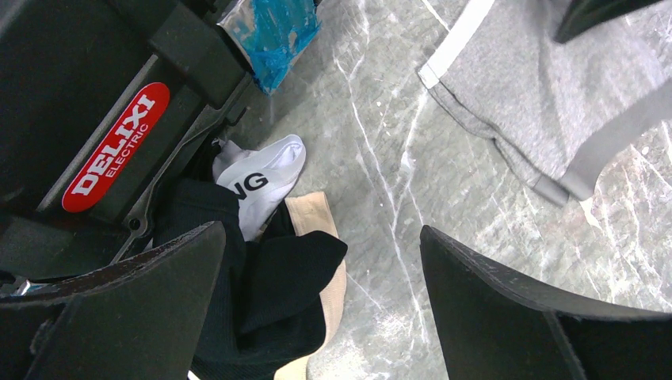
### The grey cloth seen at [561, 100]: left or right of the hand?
right

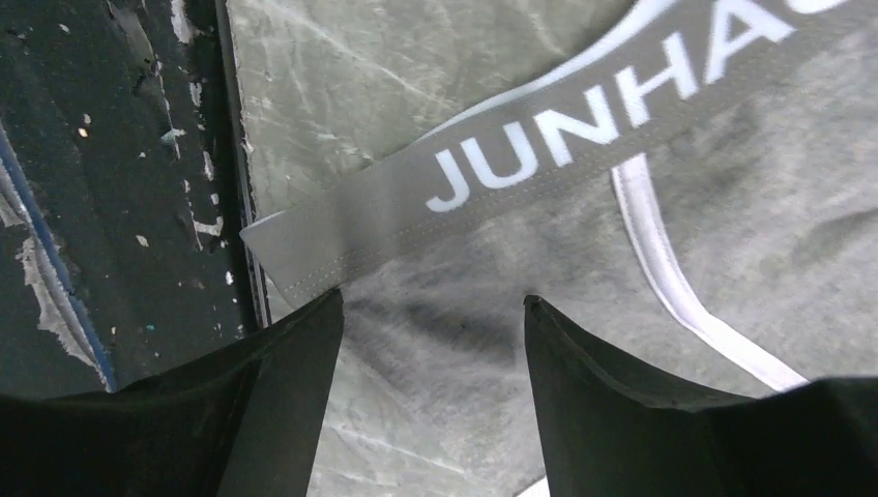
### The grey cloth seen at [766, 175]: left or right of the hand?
right

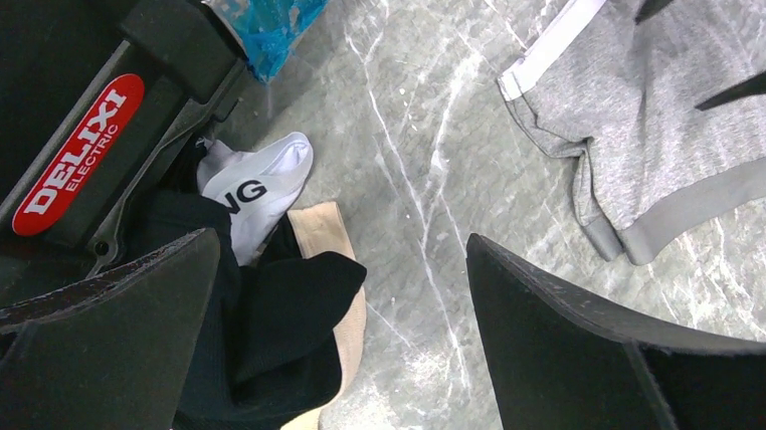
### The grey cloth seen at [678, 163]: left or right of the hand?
right

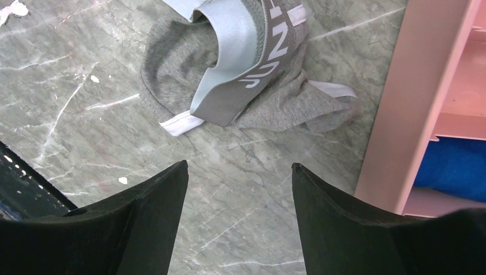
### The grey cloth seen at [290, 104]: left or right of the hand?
right

